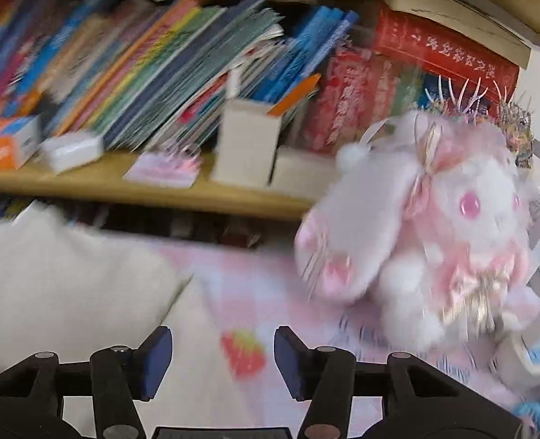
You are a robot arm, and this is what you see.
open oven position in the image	Not in the image.
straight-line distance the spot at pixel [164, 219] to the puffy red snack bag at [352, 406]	Not in view.
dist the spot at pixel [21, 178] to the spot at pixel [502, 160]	40.4 centimetres.
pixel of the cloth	[255, 282]
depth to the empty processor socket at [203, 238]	Not in the image.
